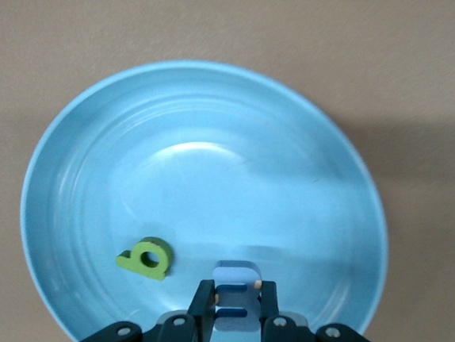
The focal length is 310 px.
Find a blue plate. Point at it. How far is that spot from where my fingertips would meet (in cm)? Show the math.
Where the fingertips would meet: pixel (236, 310), depth ~ 16.4 cm
Blue plate: pixel (203, 156), depth ~ 17.2 cm
Ahead = object depth - fingertip depth = 17.2 - 16.4 = 0.8 cm
Right of the fingertips ~ -1.9 cm
Down from the fingertips ~ -8.3 cm
Total distance = sqrt(ahead**2 + right**2 + down**2) = sqrt(0.8**2 + (-1.9)**2 + (-8.3)**2) = 8.6 cm
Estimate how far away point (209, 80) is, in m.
0.15
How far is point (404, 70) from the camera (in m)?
0.15
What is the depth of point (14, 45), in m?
0.17
